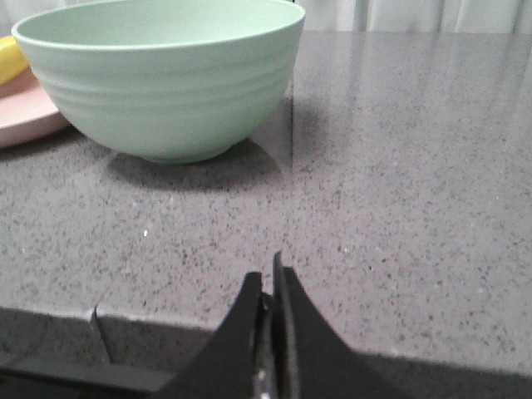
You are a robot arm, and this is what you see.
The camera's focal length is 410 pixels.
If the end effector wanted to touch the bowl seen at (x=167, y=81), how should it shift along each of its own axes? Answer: Left by 5.6 centimetres / up by 4.8 centimetres / forward by 13.1 centimetres.
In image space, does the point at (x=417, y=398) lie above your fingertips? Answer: No.
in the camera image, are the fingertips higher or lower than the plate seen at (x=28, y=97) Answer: Lower.
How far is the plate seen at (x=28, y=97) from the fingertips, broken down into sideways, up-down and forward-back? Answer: Left by 24.7 centimetres / up by 1.1 centimetres / forward by 33.2 centimetres.
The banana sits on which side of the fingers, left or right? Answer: Left.
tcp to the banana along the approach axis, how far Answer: Approx. 34.5 centimetres.
